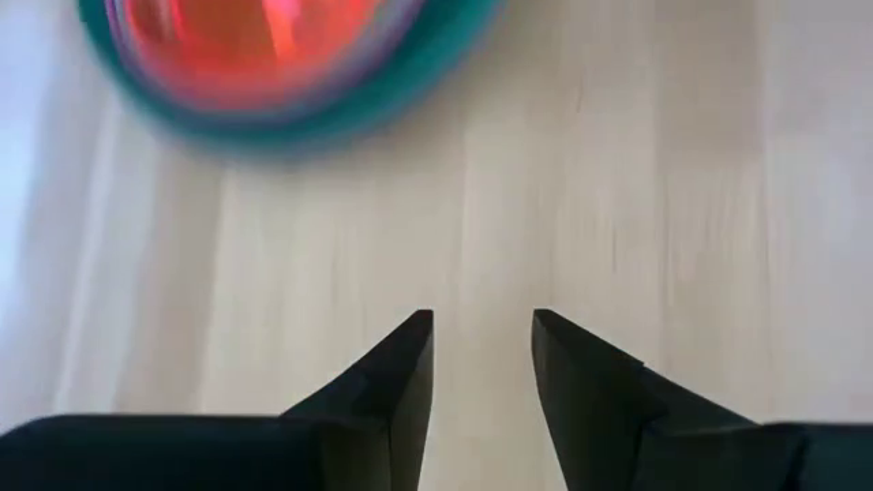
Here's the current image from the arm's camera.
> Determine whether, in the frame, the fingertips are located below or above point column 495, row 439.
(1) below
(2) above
2
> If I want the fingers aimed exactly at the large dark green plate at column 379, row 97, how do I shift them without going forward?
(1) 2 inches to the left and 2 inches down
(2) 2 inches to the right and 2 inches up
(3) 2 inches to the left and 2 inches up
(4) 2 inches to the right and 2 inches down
3
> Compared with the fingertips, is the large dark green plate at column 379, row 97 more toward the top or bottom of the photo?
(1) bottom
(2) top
2
